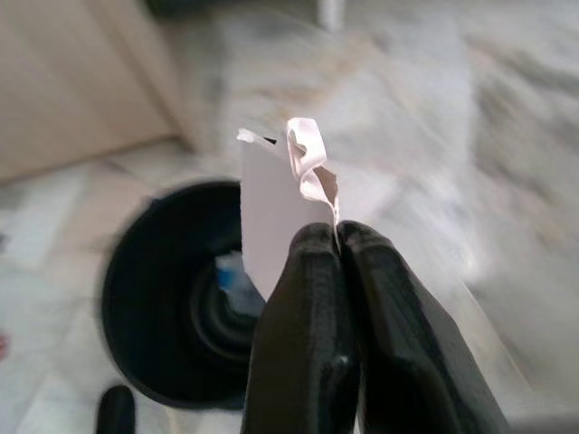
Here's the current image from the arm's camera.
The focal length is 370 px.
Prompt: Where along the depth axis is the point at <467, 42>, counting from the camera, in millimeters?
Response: ~866 millimeters.

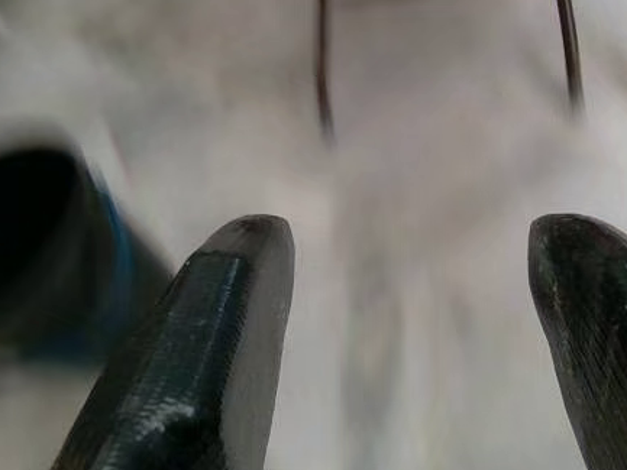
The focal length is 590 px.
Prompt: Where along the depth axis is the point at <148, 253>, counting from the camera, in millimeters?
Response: ~897 millimeters.

